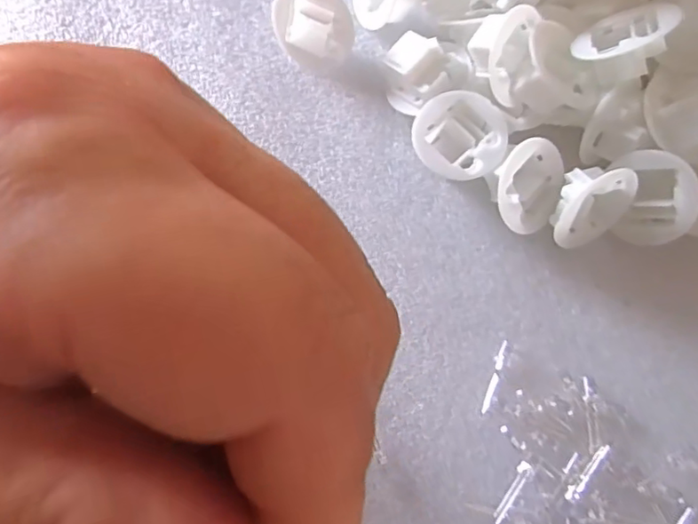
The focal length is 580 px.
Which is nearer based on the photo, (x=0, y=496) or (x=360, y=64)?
(x=0, y=496)

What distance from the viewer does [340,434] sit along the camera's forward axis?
64 millimetres

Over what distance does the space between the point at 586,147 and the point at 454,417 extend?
107 millimetres

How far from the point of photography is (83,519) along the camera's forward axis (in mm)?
67

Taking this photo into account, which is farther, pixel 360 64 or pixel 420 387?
pixel 360 64

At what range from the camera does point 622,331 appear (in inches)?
8.03

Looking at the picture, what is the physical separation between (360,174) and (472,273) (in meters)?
0.055

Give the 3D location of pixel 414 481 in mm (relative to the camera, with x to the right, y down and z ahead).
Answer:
(21, 70, 187)

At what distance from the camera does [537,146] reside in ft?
0.664

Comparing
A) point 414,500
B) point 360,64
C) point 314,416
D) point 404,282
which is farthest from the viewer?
point 360,64

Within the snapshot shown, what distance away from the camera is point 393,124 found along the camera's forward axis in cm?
22.6

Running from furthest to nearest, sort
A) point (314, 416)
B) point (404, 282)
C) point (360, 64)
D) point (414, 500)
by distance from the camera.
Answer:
point (360, 64)
point (404, 282)
point (414, 500)
point (314, 416)

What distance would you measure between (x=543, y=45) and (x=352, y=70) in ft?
0.237

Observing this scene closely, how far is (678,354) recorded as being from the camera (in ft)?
0.660

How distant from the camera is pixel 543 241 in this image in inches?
8.33

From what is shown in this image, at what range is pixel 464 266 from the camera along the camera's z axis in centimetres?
20.9

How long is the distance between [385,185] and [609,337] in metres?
0.096

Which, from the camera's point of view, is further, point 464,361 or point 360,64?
point 360,64

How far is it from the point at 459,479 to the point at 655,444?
66 millimetres

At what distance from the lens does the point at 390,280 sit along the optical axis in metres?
0.207

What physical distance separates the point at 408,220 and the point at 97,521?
0.162 m

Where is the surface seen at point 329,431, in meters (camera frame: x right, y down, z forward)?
(-0.002, 0.018, 0.063)

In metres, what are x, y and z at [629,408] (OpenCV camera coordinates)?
(0.093, 0.049, 0.195)
